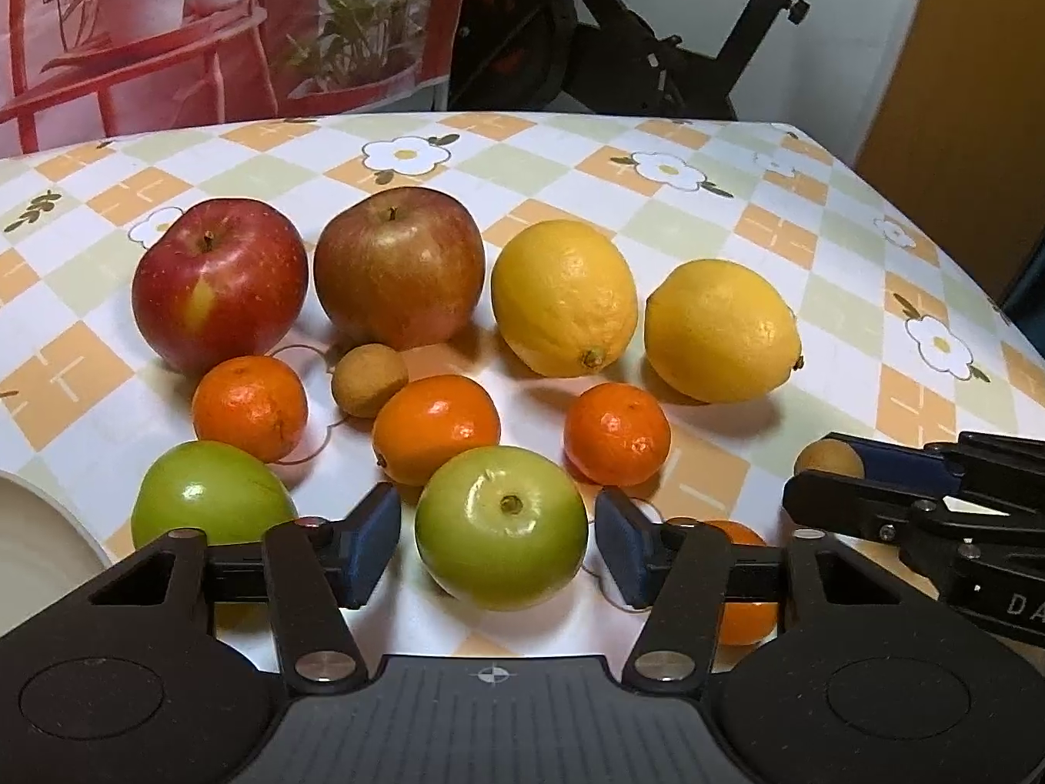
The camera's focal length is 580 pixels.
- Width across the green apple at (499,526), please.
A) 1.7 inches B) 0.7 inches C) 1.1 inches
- A
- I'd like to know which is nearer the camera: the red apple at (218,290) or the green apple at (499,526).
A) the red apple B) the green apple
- B
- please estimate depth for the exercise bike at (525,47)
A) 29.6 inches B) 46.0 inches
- B
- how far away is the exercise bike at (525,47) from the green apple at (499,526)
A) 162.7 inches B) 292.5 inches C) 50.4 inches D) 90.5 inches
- C
